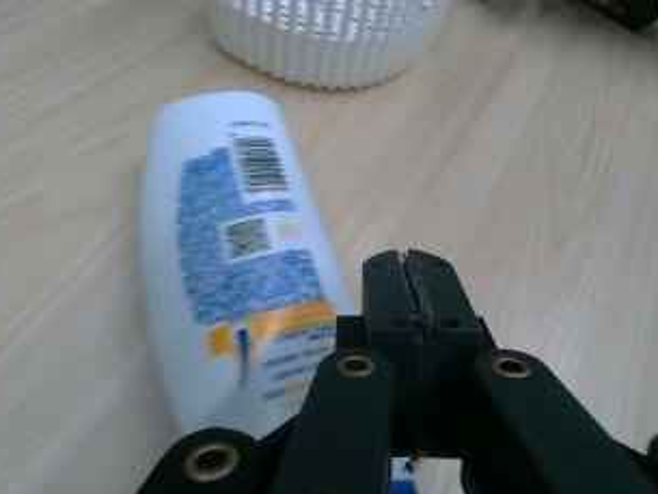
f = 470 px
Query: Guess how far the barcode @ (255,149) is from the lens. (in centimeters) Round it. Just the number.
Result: 16
